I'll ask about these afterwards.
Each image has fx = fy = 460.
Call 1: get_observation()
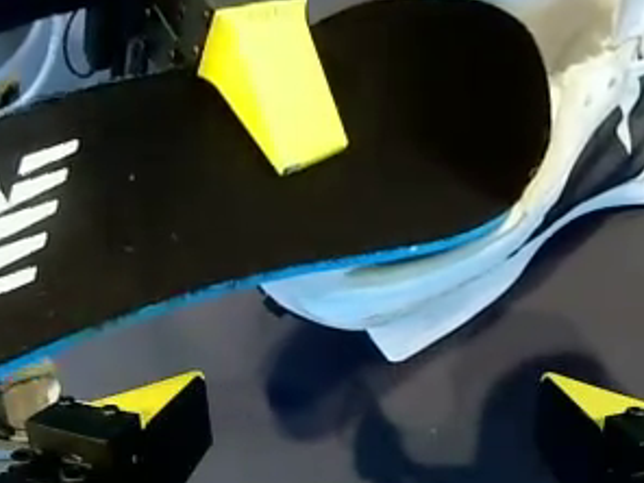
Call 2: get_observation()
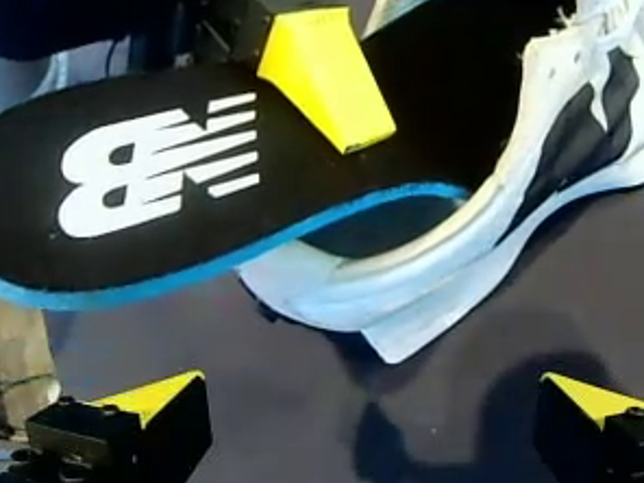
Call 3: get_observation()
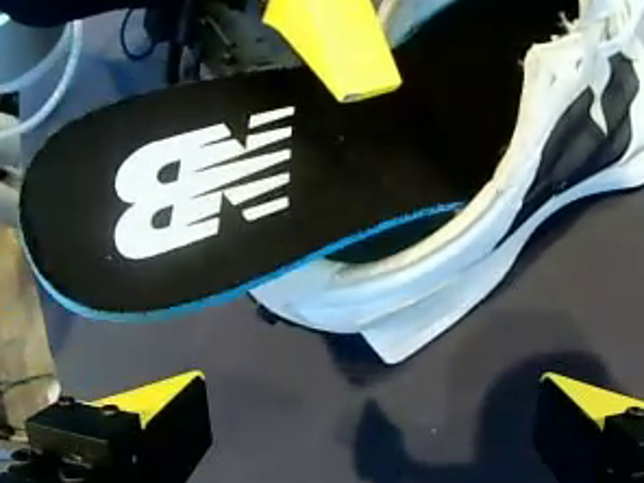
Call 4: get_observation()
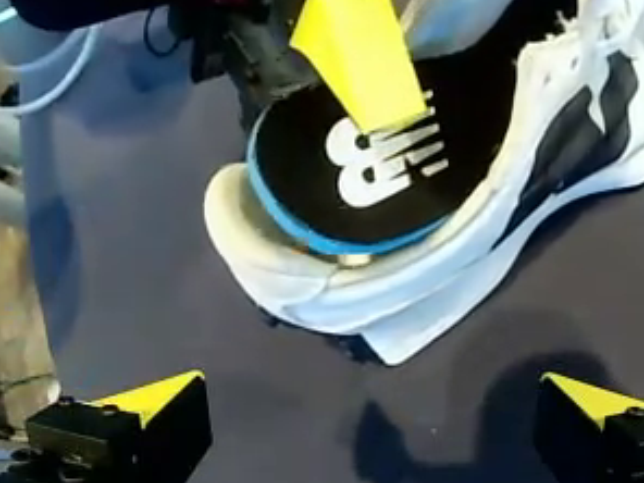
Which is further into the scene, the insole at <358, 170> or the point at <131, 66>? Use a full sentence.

Between the insole at <358, 170> and the point at <131, 66>, the object deeper in the scene is the point at <131, 66>.

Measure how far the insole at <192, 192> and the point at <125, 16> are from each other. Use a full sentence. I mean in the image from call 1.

Measured in 3D, the distance from the insole at <192, 192> to the point at <125, 16> is 0.087 meters.

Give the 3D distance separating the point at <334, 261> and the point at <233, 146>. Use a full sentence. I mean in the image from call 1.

distance from the point at <334, 261> to the point at <233, 146> is roughly 0.034 meters

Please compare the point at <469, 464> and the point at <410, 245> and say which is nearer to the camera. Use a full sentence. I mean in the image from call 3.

For the point at <469, 464> versus the point at <410, 245>, closer to the camera is the point at <410, 245>.

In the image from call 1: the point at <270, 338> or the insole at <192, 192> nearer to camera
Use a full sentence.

Measured from the camera, the closer of the point at <270, 338> and the insole at <192, 192> is the insole at <192, 192>.

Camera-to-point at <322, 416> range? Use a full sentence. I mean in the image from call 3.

From where the picture was taken, the point at <322, 416> is about 0.227 meters away.

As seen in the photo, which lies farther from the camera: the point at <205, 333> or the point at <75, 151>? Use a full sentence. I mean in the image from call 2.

For the point at <205, 333> versus the point at <75, 151>, the deeper object is the point at <205, 333>.

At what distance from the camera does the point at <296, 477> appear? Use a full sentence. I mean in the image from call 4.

The picture puts the point at <296, 477> at a depth of 0.224 meters.

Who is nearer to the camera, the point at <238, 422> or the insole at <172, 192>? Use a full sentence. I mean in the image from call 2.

Of the two, the point at <238, 422> and the insole at <172, 192>, the one nearest the camera is the insole at <172, 192>.

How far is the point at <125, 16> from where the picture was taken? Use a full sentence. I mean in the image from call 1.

The distance from the camera to the point at <125, 16> comes out to 0.132 meters.

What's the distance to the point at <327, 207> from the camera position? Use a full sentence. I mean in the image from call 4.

The distance from the camera to the point at <327, 207> comes out to 0.142 meters.

